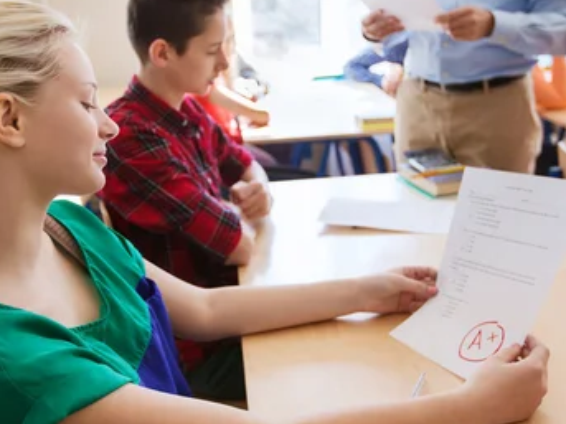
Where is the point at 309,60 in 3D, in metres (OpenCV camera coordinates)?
(0.14, -0.80, 3.76)

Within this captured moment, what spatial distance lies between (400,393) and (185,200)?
622 millimetres

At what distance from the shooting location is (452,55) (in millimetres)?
2200

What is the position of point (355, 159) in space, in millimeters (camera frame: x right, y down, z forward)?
(343, -252, 3431)

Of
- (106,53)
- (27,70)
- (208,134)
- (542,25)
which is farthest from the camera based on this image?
(106,53)

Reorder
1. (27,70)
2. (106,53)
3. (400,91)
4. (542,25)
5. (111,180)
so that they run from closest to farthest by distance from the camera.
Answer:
(27,70) < (111,180) < (542,25) < (400,91) < (106,53)

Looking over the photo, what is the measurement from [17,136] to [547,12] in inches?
69.4

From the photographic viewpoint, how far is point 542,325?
1.12 m

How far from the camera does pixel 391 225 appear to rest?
154cm

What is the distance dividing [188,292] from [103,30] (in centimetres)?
268

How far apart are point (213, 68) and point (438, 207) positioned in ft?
1.96

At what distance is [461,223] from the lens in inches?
42.2

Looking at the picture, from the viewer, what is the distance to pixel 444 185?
173 cm

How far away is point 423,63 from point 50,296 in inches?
68.4

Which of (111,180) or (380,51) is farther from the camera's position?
(380,51)

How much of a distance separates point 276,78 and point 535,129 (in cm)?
178

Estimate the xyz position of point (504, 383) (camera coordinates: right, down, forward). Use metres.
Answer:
(0.26, 0.20, 0.87)

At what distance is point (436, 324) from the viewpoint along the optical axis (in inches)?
42.4

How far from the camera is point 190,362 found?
1.41m

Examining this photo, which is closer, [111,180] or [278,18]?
[111,180]

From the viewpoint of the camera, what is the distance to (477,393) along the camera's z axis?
0.86m

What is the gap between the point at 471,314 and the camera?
3.42ft
